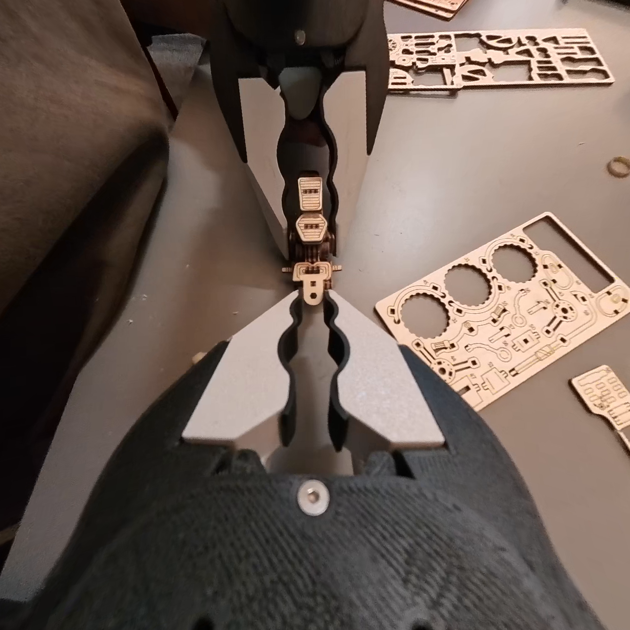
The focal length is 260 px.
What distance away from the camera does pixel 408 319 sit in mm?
186

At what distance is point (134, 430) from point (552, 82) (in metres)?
0.43

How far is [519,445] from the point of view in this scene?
158mm

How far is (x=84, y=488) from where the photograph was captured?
15.3 centimetres

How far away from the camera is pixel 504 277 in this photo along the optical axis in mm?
195

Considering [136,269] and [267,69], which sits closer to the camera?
[267,69]

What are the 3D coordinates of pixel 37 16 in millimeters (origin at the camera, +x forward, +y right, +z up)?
(141, -148, 160)

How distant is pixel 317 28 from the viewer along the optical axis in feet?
0.44

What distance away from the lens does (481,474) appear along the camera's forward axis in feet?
0.19

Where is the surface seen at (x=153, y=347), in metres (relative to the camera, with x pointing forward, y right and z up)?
(0.181, -0.111, -0.023)

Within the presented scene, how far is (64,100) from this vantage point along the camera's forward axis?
0.15 m

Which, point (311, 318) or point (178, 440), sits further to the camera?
point (311, 318)

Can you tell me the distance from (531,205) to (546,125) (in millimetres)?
100

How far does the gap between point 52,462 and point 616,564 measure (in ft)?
1.04

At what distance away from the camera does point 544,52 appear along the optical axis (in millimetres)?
284

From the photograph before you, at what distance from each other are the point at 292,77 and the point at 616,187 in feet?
0.91

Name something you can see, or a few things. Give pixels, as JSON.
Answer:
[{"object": "ring", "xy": [619, 167]}]

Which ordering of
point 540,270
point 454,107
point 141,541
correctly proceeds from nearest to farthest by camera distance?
point 141,541 → point 540,270 → point 454,107
